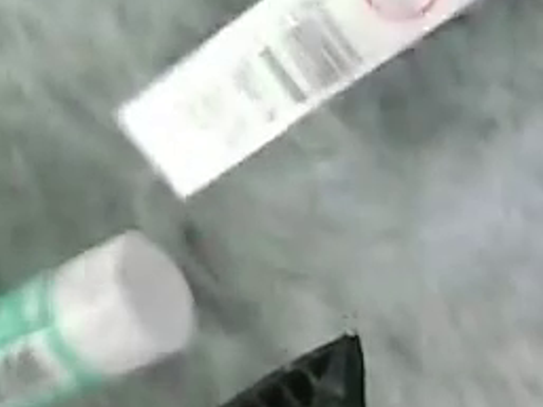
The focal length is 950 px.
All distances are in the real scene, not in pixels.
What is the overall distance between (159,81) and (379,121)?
3.4 centimetres

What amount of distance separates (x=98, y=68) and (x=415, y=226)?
0.055m

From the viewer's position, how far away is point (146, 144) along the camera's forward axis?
0.495ft

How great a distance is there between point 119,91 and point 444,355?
2.60 inches

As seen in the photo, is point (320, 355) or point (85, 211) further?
point (85, 211)

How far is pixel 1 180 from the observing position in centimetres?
16.8

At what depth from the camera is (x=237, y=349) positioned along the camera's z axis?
6.39 inches

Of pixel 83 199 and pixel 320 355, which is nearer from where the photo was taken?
pixel 320 355

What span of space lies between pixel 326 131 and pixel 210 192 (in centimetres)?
2.2

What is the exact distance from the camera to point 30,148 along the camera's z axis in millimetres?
164

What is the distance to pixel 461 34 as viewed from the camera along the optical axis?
0.134m

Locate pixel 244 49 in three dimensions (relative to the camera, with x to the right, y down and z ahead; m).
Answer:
(-0.004, -0.022, 0.141)

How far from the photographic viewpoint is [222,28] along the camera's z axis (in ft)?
0.480

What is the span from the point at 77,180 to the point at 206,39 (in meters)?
0.033

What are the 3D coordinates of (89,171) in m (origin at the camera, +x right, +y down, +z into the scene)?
(-0.029, -0.005, 0.161)

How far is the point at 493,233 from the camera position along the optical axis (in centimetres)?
14.3

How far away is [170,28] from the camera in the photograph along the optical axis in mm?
150

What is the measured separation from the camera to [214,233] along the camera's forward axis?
156 millimetres

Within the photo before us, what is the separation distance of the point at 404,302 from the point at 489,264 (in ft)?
0.050

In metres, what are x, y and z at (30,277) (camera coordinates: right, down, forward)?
(-0.040, 0.013, 0.172)
